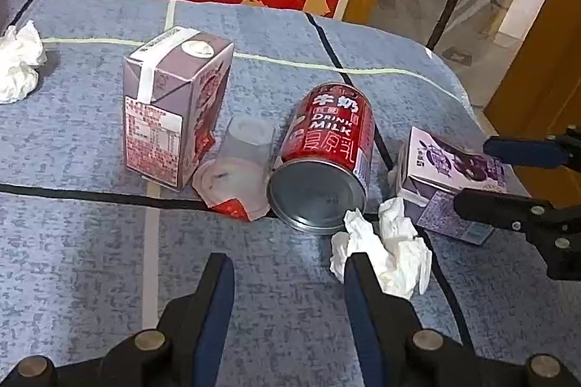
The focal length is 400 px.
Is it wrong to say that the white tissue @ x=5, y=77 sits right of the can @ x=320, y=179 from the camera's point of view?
Yes
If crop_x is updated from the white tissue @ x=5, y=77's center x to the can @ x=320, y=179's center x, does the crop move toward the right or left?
Right
